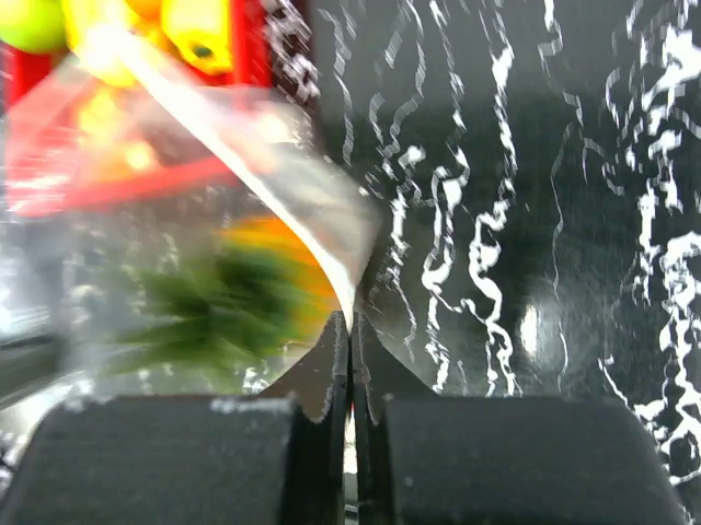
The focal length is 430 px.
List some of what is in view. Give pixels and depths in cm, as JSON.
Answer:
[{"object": "red tray", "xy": [250, 44], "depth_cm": 37.9}]

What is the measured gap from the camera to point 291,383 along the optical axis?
87mm

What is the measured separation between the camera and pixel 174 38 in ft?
1.299

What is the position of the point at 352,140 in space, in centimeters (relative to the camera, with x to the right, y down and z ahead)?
(-0.3, -11.8, 39.8)

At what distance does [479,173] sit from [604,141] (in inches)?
3.73

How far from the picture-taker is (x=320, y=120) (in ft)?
1.344

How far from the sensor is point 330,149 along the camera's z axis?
40.5 centimetres

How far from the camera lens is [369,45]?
39.5 cm

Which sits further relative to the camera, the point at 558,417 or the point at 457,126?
the point at 457,126

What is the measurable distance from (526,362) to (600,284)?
82 mm

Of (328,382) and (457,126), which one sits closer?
(328,382)

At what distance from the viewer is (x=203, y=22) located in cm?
37.6

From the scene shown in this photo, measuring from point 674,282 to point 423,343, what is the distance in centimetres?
19.1

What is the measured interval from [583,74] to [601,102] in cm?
2.7

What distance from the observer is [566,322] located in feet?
1.085

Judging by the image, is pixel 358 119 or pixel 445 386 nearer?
pixel 445 386

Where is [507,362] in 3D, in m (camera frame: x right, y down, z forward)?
(0.123, 0.077, 0.345)

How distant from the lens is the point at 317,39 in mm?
414
